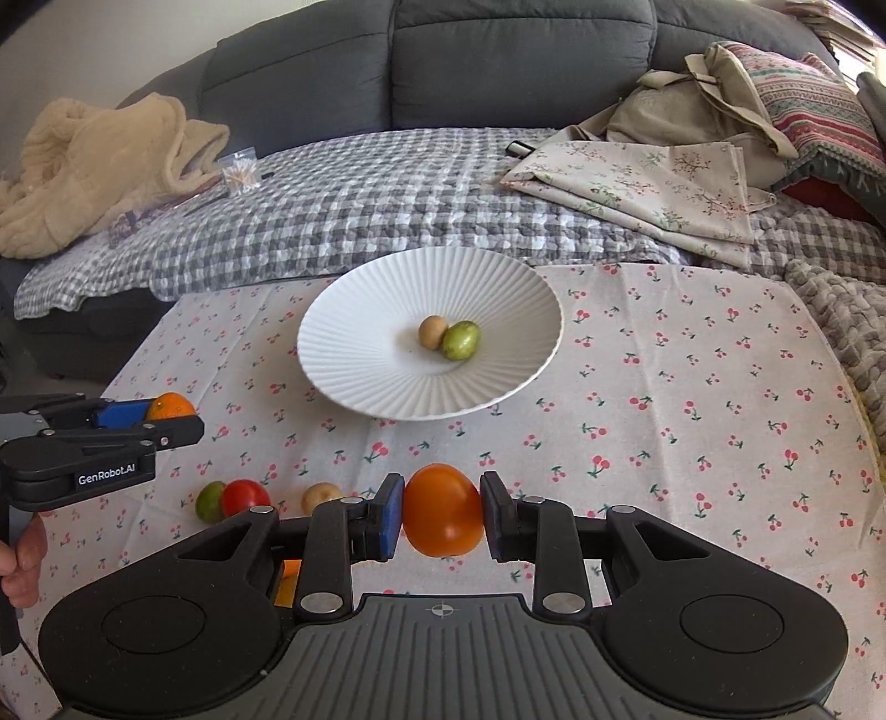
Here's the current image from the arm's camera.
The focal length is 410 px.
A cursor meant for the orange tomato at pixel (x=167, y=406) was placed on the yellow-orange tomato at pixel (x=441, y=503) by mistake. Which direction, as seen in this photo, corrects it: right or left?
left

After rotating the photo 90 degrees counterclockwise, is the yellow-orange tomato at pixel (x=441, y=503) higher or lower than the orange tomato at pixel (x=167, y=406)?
higher

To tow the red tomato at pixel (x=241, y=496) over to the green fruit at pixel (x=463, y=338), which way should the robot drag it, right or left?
right

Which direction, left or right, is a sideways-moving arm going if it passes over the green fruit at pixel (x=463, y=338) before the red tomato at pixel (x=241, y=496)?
left

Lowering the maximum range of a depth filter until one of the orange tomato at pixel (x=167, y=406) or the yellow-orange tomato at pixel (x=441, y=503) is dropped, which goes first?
the orange tomato

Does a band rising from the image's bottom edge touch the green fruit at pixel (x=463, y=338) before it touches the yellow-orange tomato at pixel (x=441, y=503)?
no

